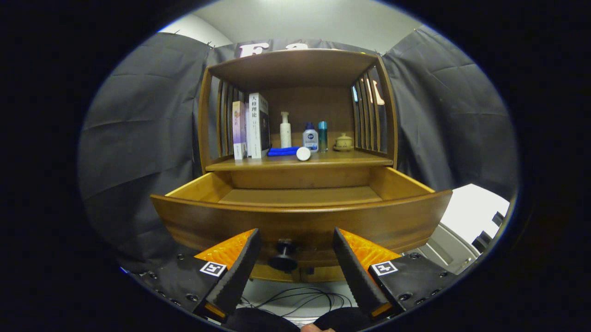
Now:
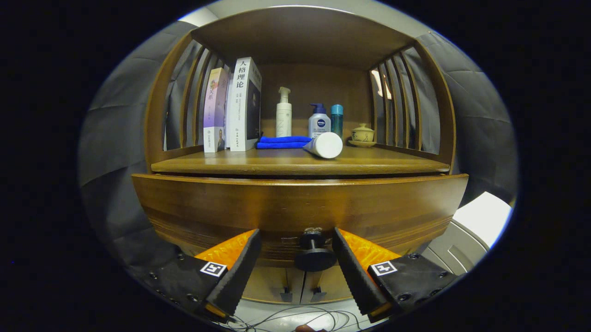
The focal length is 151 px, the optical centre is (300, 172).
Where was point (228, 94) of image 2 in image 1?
[247, 120]
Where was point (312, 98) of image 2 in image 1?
[307, 114]
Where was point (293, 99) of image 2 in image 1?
[292, 117]
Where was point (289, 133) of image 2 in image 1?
[289, 145]
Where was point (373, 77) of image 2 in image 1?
[353, 92]
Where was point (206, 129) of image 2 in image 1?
[235, 144]
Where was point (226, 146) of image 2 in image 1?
[248, 155]
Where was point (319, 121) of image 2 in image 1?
[309, 135]
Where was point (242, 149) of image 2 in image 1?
[259, 157]
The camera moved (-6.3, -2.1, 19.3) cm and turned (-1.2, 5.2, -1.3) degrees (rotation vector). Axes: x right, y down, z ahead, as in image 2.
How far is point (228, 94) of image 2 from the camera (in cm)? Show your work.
Same point in image 1: (247, 120)
Lens distortion: too large to triangulate
Depth ≈ 28.6 cm
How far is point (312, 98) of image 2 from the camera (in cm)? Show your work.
Same point in image 1: (307, 114)
Lens distortion: too large to triangulate
Depth ≈ 42.8 cm
